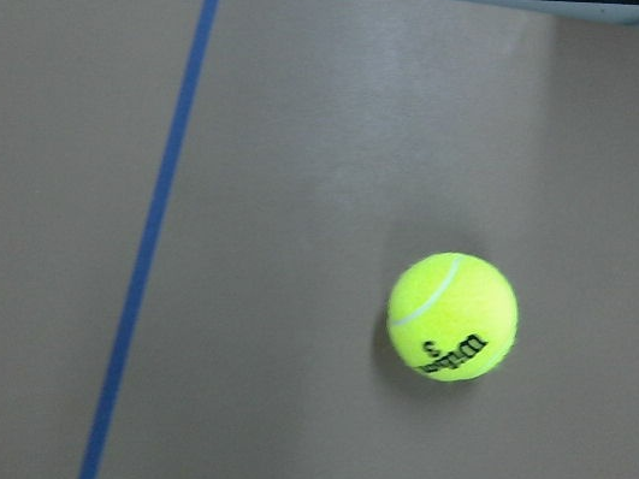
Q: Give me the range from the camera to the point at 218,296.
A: Roughly 34.2 centimeters.
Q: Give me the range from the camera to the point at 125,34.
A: Roughly 36.9 centimeters.
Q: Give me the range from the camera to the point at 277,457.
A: Roughly 32.8 centimeters.
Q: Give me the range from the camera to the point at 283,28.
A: Roughly 37.3 centimeters.
